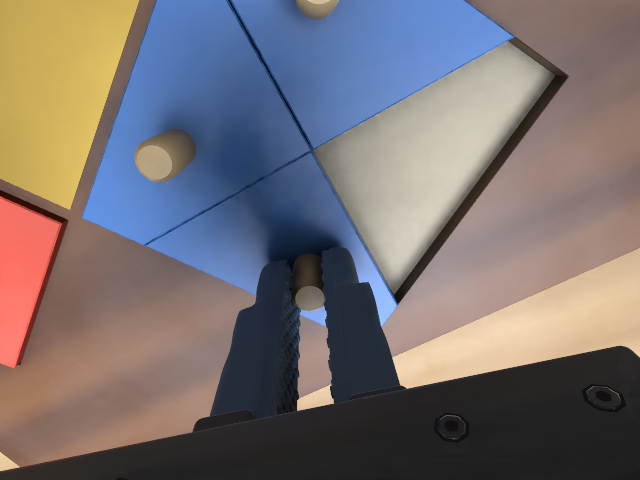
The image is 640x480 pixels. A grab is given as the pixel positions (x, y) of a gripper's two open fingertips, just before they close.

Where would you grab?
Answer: [[132, 101], [208, 191]]

